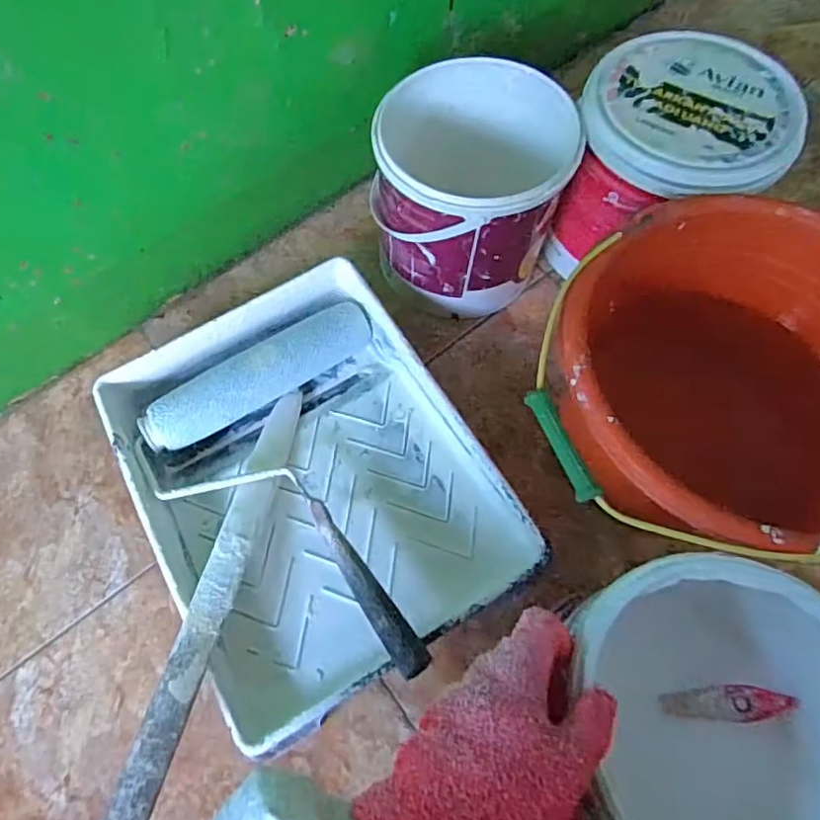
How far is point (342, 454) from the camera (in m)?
0.52
